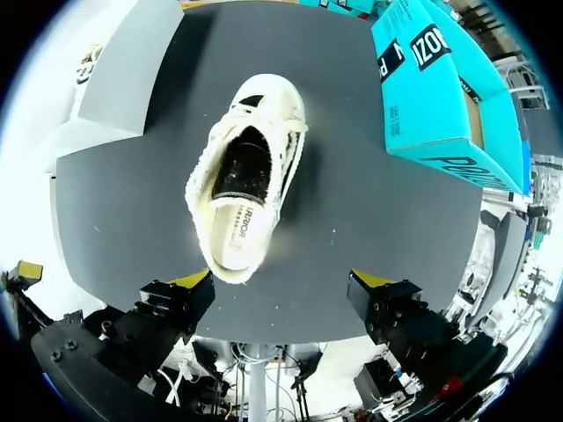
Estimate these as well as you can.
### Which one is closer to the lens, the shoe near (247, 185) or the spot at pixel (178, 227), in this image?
The shoe near (247, 185).

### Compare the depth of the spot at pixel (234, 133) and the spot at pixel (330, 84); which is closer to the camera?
The spot at pixel (234, 133).

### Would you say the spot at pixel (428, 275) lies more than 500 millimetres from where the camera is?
Nope.

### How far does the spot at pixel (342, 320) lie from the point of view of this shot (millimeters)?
About 293 millimetres.

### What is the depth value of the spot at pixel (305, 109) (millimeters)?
About 229 millimetres.

